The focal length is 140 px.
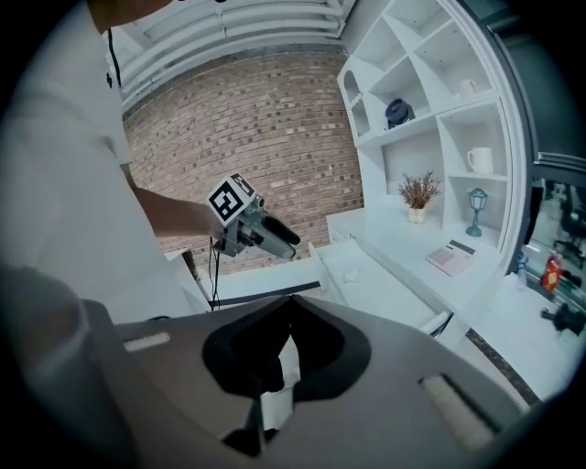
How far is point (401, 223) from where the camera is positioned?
0.64 m

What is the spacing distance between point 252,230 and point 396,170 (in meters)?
1.21

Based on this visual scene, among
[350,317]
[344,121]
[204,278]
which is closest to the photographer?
[350,317]

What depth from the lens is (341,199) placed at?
1193mm

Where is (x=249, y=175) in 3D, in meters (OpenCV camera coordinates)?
(-0.361, -0.455, 1.066)

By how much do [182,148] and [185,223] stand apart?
1239mm

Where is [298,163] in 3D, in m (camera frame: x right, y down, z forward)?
(0.037, -0.555, 1.076)

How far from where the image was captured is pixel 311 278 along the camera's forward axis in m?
1.35

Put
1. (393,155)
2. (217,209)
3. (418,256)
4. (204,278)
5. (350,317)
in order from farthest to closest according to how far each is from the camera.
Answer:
(204,278) > (393,155) > (418,256) > (217,209) > (350,317)

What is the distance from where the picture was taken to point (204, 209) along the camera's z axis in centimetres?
26.4

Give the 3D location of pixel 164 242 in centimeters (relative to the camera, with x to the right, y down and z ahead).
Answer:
(-134.7, 12.0, 113.4)

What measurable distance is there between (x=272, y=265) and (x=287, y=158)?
0.98 m

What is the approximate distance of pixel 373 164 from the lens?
3.219 ft

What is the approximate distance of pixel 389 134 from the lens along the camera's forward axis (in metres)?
0.63

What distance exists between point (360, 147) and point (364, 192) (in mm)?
364

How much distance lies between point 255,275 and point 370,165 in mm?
1434

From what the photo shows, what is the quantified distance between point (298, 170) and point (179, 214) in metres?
1.01

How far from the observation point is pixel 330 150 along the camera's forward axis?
41.92 inches

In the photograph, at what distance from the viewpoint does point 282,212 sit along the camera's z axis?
3.885ft

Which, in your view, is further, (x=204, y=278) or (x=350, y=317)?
(x=204, y=278)

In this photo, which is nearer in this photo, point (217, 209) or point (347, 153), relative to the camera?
point (217, 209)

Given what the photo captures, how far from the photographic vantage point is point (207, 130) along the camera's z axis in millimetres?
911

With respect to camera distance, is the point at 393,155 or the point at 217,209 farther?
the point at 393,155
